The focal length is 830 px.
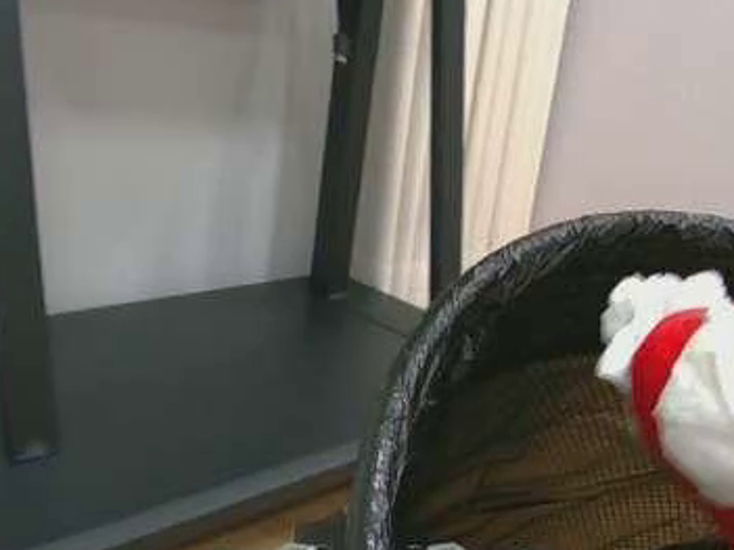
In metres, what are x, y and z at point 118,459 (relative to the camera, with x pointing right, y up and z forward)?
(-0.209, -0.155, 0.672)

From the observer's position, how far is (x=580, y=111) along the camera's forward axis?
138.4 centimetres

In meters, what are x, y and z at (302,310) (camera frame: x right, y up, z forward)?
(-0.086, -0.048, 1.081)

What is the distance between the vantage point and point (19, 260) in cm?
62.9

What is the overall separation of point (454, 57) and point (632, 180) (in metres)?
0.509

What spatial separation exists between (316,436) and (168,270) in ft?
1.424

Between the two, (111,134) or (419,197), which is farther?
(419,197)

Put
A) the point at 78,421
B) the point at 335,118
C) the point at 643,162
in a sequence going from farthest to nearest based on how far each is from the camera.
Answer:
the point at 643,162 > the point at 335,118 > the point at 78,421

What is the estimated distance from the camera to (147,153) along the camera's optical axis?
103.4 cm

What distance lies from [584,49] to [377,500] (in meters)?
1.298

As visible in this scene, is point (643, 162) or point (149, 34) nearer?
point (149, 34)

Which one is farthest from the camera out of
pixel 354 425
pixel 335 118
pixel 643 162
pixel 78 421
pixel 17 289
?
pixel 643 162

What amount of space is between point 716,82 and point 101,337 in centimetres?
93.3

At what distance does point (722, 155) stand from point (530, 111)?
0.954 feet

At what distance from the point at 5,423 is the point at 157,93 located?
51.6cm

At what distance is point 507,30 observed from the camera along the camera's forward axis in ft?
4.077

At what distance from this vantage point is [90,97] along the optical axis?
957 mm

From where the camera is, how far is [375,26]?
1.045 meters

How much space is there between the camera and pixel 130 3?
0.964 meters

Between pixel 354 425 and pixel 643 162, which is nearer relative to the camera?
pixel 354 425

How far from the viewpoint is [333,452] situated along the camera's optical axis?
74.4 cm

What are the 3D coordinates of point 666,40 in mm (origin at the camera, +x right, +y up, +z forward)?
(442, 345, 1280)

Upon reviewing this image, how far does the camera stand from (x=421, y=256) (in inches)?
48.67
